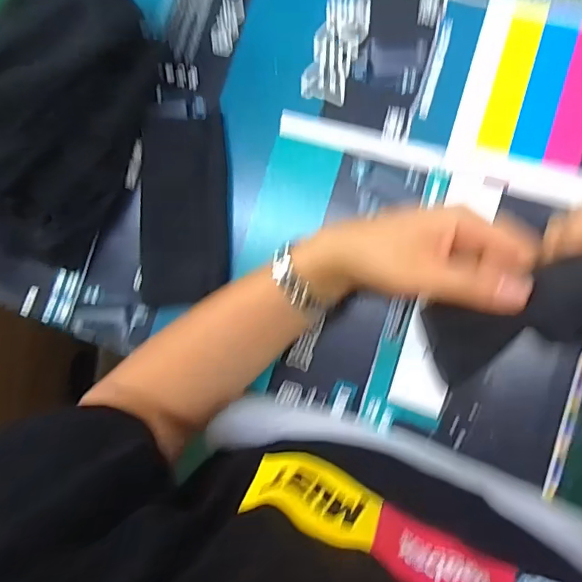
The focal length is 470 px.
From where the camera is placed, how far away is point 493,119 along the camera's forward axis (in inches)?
14.25

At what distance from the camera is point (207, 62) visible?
419mm

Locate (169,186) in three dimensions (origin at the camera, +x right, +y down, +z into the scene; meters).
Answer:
(-0.105, -0.092, 0.415)

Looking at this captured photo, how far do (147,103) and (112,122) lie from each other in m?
0.034

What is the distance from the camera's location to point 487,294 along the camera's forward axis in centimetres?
24.5

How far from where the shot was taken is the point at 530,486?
0.354m

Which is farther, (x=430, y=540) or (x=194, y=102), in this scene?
(x=194, y=102)

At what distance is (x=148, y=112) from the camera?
0.417 metres

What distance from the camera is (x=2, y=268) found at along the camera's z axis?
457 millimetres

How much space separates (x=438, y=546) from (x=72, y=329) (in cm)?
34.2

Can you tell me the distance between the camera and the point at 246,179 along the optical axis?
1.342 ft

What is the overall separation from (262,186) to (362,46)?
14.8cm

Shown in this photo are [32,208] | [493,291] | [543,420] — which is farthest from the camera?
[32,208]

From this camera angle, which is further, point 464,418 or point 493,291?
point 464,418

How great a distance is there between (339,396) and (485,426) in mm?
115

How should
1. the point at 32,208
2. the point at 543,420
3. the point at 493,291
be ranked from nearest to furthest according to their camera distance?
the point at 493,291 → the point at 543,420 → the point at 32,208

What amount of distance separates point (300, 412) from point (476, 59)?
32.1cm

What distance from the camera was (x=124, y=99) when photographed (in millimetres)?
404

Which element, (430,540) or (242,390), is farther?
(242,390)

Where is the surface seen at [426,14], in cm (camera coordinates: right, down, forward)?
(11.5, -23.6, 37.3)

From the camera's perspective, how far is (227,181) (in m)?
0.415

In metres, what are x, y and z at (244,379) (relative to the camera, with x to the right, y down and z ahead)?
(-0.035, 0.067, 0.377)

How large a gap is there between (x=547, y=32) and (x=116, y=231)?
0.404 m
